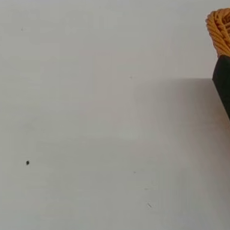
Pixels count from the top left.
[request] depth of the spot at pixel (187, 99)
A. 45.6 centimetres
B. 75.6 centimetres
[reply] A. 45.6 centimetres
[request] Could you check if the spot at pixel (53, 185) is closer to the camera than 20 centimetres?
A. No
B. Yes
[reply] A. No
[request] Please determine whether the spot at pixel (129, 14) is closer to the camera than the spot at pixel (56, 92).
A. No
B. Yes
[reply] A. No
